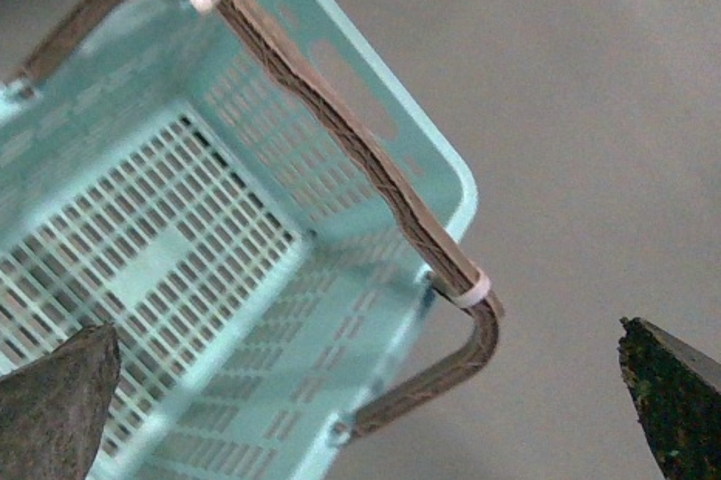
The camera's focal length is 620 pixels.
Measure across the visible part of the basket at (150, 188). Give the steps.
Actual size ~ 27.9 cm
Opposite edges: (20, 73), (360, 436)
Apparent size = sqrt((360 - 20)**2 + (436 - 73)**2) = 497 px
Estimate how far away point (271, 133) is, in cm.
57.8
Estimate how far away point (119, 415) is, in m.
0.492
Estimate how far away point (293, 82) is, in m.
0.288
